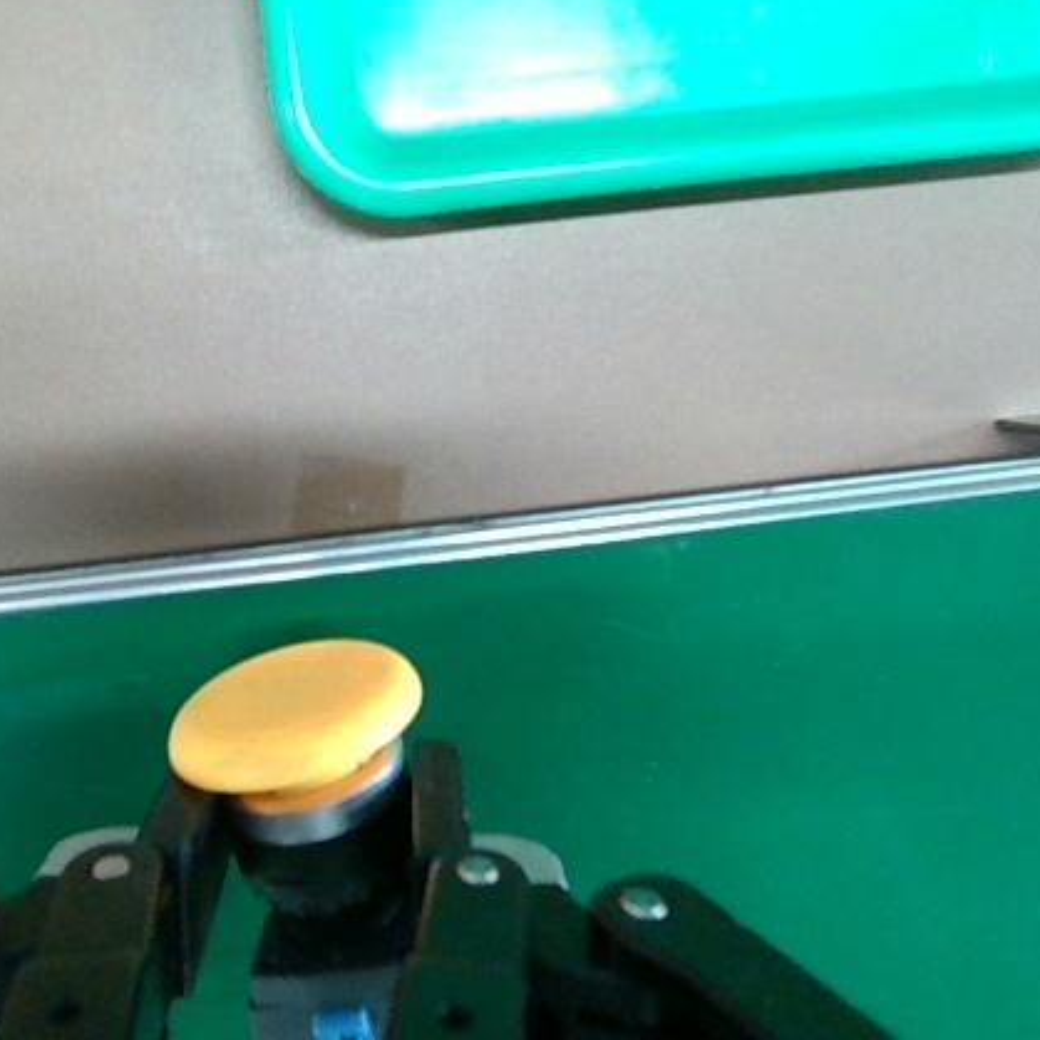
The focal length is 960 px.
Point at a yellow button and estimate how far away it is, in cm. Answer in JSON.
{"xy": [296, 716], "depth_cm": 13.9}
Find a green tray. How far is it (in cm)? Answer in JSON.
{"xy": [507, 23], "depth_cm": 25.0}
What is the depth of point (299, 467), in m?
0.264
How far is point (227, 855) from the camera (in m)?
0.150
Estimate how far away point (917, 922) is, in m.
0.216
